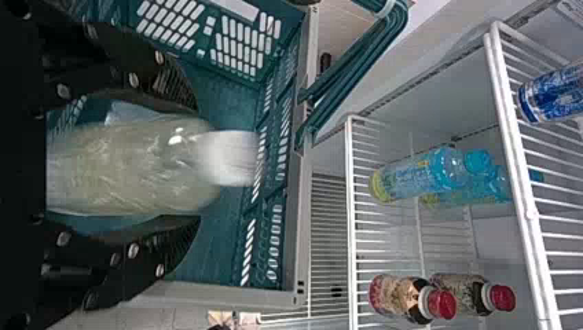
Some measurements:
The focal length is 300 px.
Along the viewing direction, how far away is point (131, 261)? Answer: Approx. 0.12 m.
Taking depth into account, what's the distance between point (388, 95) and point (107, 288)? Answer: Approx. 0.51 m.
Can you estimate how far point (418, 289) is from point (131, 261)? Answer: Approx. 0.42 m.
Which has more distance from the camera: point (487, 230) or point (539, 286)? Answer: Point (487, 230).
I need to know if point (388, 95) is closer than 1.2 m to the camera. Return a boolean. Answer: True
